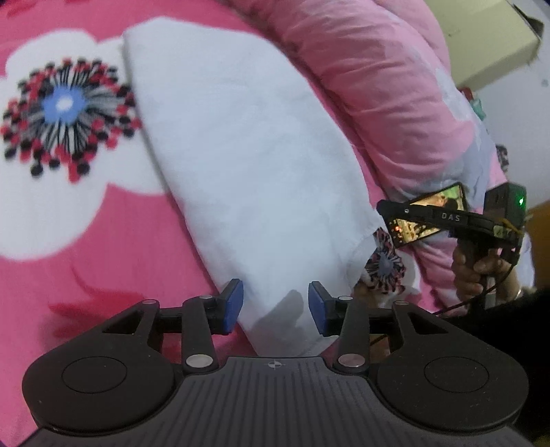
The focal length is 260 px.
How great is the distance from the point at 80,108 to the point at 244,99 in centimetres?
14.7

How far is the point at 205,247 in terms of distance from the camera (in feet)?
0.540

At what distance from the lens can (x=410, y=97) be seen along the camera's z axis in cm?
30.1

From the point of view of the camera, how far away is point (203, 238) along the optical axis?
0.164 m

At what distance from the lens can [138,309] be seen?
0.083 metres

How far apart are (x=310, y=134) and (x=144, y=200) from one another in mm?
181

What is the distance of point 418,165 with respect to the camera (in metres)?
0.348

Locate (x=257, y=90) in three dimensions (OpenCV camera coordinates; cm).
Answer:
(-2.1, -14.0, 23.8)

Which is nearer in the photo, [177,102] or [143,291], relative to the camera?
[143,291]

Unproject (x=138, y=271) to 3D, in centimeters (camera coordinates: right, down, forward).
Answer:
(-8.4, 2.6, 13.9)

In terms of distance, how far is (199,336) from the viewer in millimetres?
72

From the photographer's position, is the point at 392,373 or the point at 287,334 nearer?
the point at 392,373

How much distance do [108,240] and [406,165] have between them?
1.270ft

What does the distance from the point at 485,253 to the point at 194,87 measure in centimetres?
34.4

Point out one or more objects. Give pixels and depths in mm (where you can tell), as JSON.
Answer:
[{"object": "bulky pale pink quilt", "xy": [384, 89], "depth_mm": 311}, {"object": "bed", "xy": [41, 220]}, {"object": "folded white garment", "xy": [248, 171], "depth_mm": 198}]

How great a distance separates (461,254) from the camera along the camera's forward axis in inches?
10.10

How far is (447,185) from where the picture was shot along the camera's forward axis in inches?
13.82

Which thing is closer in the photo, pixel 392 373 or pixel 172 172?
pixel 392 373
